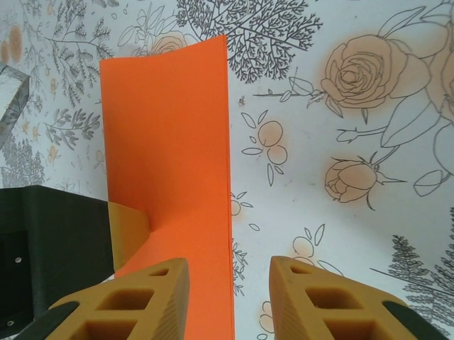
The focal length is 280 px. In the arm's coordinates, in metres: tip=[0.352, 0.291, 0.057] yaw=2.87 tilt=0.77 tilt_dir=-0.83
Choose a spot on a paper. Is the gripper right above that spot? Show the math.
Paper: pixel (167, 142)
Going straight down, the gripper lands at: (287, 239)
Error right in the image ≈ -0.076 m
Error up in the image ≈ 0.044 m
Image right, in the arm's axes = (cos(yaw), sin(yaw)) = (cos(2.87), sin(2.87)) = (-0.963, 0.268)
Image up, in the arm's axes = (-sin(yaw), cos(yaw)) = (-0.268, -0.963)
Move = error right × image right + error up × image up = -0.076 × (-0.963, 0.268) + 0.044 × (-0.268, -0.963) = (0.061, -0.063) m
Goal = tip + move = (0.352, 0.291) + (0.061, -0.063) = (0.413, 0.228) m
Distance to move = √(0.061² + (-0.063)²) = 0.088 m
Lined up (within 0.02 m)? 0.088 ≥ 0.02, so no
